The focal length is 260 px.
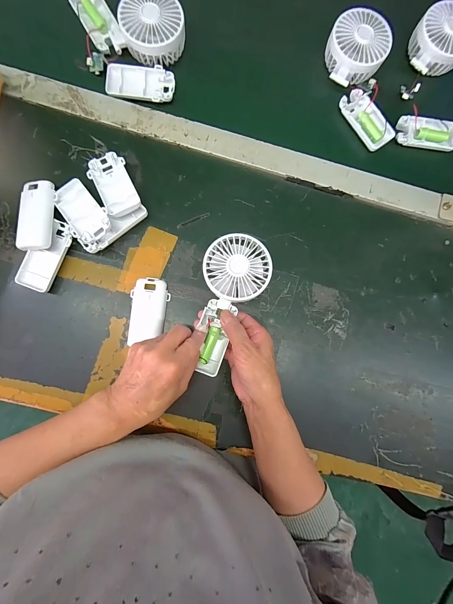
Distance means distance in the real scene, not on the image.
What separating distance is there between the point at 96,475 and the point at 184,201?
1.118 feet

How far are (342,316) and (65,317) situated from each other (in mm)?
387

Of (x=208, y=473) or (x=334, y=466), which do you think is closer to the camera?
(x=208, y=473)

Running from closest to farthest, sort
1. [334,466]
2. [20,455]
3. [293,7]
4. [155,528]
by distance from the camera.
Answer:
[155,528] → [20,455] → [334,466] → [293,7]

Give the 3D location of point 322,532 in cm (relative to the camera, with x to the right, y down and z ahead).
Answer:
(10.8, 26.0, 29.4)

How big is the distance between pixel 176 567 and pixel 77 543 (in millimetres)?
75

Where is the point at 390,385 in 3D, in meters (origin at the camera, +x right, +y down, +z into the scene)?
(0.237, 0.120, 0.377)

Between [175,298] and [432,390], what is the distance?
0.395 metres

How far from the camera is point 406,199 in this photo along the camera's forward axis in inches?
15.59

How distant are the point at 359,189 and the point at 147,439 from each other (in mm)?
448

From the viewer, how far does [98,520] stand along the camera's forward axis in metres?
0.208

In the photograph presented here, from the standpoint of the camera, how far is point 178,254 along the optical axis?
14.67 inches

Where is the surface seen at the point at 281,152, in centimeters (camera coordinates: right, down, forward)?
(8.1, -22.0, 38.5)

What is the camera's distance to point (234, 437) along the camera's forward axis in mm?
350

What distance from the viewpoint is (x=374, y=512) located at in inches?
41.58

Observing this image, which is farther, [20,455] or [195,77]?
[195,77]

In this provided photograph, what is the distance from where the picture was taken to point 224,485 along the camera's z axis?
0.271 metres

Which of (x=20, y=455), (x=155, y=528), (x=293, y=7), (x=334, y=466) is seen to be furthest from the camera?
(x=293, y=7)

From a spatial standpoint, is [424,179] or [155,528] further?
[424,179]

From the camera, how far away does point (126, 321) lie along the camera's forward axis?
35.7 cm

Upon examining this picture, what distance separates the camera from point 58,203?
1.149ft

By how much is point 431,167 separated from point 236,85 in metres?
0.344

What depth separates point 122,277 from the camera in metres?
0.362
